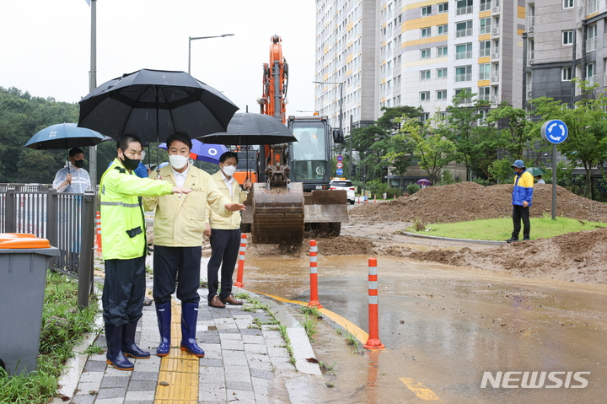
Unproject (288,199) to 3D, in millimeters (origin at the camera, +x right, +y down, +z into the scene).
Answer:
(-312, -53, 12719)

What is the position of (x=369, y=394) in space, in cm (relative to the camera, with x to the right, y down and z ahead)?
(52, 152, 477)

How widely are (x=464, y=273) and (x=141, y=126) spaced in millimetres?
6736

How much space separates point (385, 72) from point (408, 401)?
7664 cm

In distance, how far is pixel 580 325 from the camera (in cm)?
704

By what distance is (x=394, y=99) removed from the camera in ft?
246

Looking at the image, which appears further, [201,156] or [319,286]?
[201,156]

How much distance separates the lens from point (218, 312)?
706 cm

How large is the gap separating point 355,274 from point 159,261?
6068 mm

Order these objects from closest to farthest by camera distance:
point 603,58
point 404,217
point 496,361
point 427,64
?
1. point 496,361
2. point 404,217
3. point 603,58
4. point 427,64

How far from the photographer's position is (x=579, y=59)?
43.8 metres

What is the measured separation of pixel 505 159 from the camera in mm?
40688

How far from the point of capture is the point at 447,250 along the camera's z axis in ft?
44.1

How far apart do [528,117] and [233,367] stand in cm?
4653

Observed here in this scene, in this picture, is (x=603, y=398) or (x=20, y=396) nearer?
(x=20, y=396)

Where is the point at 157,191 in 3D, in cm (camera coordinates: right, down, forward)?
(-109, -8, 449)

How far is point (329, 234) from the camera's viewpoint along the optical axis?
15805mm

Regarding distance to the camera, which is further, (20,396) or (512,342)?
(512,342)

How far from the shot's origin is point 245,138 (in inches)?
417

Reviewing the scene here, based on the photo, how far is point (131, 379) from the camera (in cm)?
455

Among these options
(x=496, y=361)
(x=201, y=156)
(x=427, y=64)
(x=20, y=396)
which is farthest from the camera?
(x=427, y=64)

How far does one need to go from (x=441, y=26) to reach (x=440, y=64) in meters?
4.23

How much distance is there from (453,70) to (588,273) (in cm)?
5978
